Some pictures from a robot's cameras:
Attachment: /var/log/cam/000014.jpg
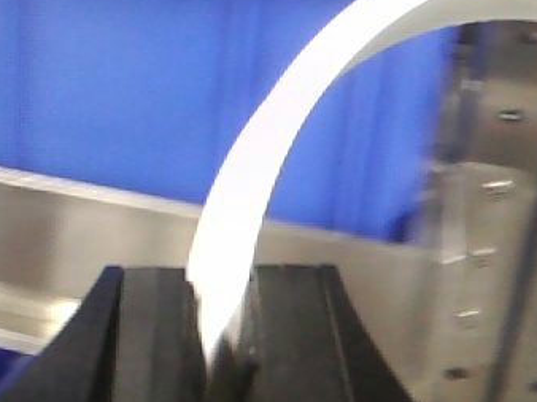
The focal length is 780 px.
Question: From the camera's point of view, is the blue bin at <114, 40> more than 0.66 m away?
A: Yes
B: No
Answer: B: No

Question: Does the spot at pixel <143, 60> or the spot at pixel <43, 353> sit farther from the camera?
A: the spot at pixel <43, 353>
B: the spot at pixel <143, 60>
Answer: B: the spot at pixel <143, 60>

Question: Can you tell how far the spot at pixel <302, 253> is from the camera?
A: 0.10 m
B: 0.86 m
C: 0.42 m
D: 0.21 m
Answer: C: 0.42 m

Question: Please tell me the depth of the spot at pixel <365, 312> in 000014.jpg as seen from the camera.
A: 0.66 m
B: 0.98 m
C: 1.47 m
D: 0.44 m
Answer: D: 0.44 m

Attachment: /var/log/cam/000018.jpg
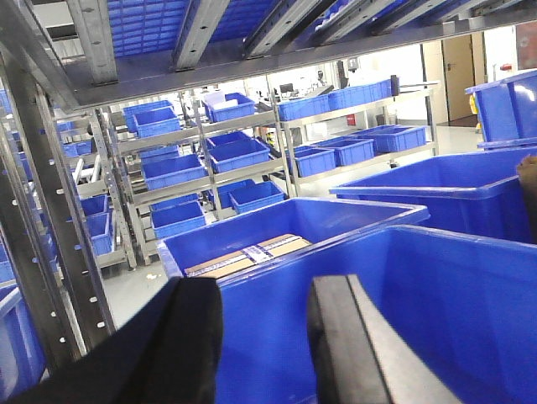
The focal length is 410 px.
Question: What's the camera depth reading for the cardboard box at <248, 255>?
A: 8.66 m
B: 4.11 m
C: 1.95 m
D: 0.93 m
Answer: D: 0.93 m

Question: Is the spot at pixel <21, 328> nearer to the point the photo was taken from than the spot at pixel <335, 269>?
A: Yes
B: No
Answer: B: No

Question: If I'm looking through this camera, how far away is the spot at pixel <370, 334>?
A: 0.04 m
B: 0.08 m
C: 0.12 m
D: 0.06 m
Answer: B: 0.08 m

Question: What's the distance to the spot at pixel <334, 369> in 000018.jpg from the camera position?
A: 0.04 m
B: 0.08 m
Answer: B: 0.08 m

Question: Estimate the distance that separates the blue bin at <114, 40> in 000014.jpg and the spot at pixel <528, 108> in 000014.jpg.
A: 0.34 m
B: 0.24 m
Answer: B: 0.24 m

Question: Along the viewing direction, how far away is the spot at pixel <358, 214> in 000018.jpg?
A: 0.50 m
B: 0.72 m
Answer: B: 0.72 m

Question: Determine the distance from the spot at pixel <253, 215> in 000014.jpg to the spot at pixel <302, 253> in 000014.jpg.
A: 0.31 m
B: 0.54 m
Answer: A: 0.31 m

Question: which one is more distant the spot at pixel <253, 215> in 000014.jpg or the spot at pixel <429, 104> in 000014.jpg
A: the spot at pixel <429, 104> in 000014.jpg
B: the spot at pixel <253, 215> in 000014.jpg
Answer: A: the spot at pixel <429, 104> in 000014.jpg

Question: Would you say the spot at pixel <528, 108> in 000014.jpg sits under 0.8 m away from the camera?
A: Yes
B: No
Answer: A: Yes

